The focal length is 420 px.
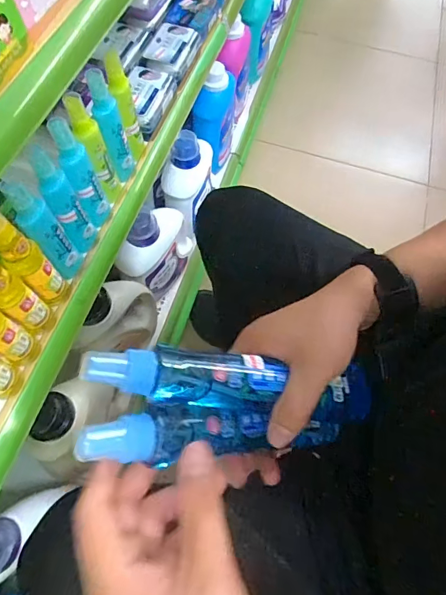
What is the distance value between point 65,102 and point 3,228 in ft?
0.467

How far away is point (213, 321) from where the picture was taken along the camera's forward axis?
1.086 metres

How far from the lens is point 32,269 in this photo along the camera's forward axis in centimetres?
43.5

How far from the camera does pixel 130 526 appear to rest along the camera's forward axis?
29.5 cm

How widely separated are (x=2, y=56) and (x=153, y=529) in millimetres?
334

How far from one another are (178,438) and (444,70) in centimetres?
167.3

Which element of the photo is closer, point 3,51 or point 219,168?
point 3,51

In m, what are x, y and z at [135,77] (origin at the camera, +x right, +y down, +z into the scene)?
(-0.139, -0.343, 0.598)

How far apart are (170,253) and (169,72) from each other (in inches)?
13.39

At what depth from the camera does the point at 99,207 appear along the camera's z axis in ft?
1.699

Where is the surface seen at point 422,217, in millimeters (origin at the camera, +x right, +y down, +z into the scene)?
(699, -284, 1417)

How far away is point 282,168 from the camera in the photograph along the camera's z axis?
1.357 m

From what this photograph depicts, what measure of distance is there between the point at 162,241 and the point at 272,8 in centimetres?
95.1

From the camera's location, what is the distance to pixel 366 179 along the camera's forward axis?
1.346 meters

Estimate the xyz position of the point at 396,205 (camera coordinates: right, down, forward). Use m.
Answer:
(0.603, -0.325, 1.403)

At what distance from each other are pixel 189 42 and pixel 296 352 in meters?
0.567

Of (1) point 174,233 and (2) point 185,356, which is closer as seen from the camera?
(2) point 185,356

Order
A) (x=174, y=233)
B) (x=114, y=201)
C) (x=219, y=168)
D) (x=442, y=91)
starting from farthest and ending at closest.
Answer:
1. (x=442, y=91)
2. (x=219, y=168)
3. (x=174, y=233)
4. (x=114, y=201)

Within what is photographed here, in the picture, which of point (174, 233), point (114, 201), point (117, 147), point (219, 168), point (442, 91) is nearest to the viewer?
point (117, 147)

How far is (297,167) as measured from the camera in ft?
4.452

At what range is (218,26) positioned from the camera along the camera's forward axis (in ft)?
2.383

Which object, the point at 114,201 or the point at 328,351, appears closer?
the point at 328,351

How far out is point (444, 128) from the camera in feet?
5.002
